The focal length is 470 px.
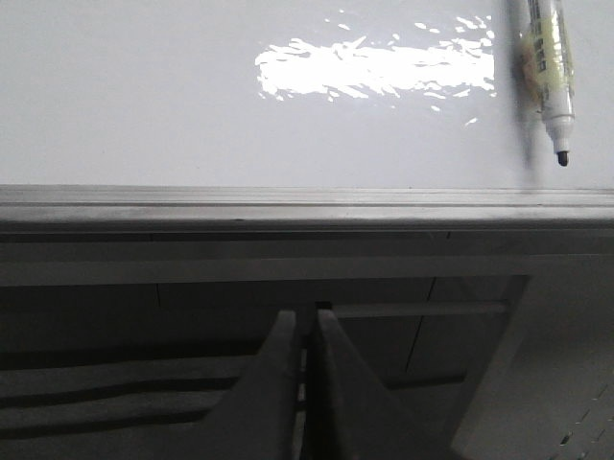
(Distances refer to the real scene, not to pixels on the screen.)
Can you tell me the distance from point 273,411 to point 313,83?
0.209m

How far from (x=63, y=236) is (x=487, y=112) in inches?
9.09

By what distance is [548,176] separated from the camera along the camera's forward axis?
0.265 metres

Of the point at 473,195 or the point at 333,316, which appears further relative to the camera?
the point at 473,195

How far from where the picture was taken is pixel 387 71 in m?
0.264

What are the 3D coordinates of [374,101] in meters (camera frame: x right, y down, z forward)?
(0.037, -0.060, 0.259)

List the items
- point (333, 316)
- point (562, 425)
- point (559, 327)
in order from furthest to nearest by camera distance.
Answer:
1. point (562, 425)
2. point (559, 327)
3. point (333, 316)

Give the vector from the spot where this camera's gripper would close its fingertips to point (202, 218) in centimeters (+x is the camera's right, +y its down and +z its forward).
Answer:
(-5.0, -2.9, 11.1)

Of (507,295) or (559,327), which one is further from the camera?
(559,327)

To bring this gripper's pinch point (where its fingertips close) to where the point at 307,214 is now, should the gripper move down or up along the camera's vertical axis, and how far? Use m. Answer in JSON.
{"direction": "up", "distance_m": 0.031}

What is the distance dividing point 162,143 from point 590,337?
1.273 ft

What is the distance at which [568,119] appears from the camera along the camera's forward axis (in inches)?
9.67

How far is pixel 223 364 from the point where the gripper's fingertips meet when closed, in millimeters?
269

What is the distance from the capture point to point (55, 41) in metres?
0.241

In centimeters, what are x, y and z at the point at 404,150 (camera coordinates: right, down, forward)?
(5.2, -3.3, 25.6)

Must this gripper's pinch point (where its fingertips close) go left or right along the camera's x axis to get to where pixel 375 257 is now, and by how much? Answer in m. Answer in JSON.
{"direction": "right", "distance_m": 0.039}

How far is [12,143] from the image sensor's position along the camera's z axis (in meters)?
0.228

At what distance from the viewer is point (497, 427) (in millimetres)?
487

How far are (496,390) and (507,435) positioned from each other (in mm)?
98

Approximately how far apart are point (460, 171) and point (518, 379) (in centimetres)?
27.3

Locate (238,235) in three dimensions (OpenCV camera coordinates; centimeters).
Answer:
(-3.5, 1.2, 23.8)

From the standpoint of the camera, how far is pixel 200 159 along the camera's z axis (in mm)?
239

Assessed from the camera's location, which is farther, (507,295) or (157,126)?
(507,295)

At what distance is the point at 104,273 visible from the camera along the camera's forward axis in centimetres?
25.7

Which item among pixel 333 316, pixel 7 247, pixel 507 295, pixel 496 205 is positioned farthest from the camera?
pixel 507 295

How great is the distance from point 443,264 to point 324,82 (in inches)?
5.13

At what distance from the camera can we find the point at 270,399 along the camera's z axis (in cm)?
7.5
